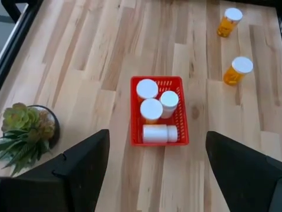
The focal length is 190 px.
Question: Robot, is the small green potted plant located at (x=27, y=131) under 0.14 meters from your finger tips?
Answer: No

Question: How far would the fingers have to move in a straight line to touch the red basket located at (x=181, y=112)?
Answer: About 0.300 meters

